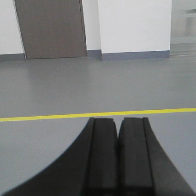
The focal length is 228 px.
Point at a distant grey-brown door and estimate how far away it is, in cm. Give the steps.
Pixel: (49, 15)
Edges: (18, 18), (82, 12)
Apparent size = √((82 − 18)² + (18 − 12)²) = 64 px
Real size ≈ 89.6 cm
Depth = focal length × real size ÷ apparent size = 228 × 89.6 ÷ 64 = 319.2 cm
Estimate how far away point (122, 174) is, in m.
0.084
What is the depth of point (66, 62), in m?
3.197
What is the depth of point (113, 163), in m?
0.091
